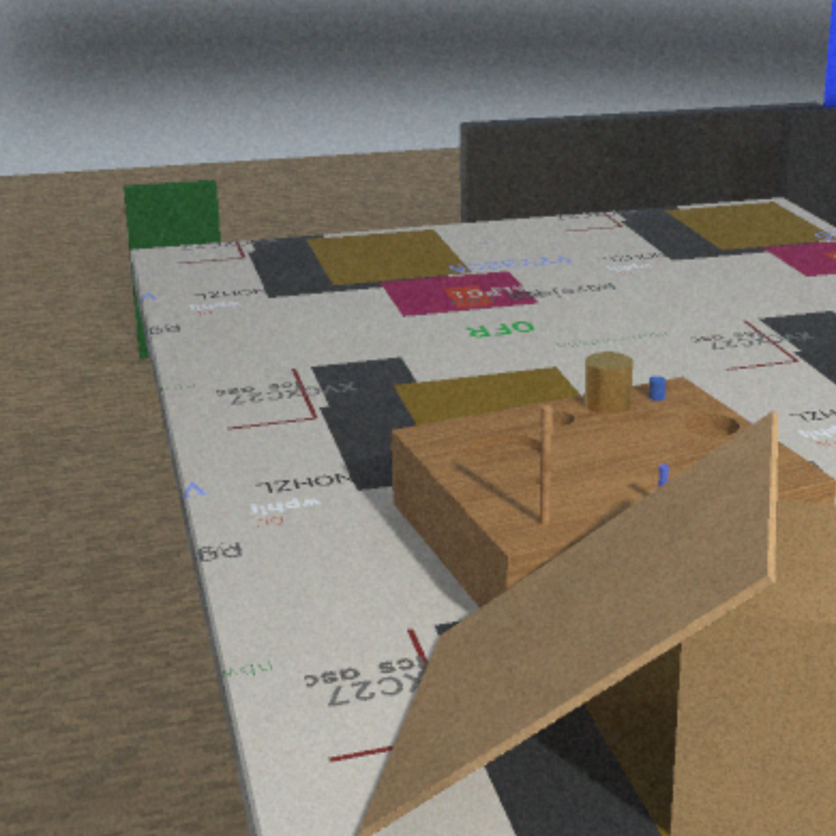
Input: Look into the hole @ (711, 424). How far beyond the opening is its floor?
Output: 1.1cm
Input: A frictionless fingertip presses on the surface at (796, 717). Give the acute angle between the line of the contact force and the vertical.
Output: 90 degrees
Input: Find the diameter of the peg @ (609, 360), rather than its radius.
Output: 3.1cm
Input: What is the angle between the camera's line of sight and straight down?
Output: 66 degrees
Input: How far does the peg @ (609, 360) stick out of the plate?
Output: 3.1cm
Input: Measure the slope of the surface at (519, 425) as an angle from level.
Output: 2 degrees
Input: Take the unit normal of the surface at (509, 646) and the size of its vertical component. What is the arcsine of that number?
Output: 49 degrees
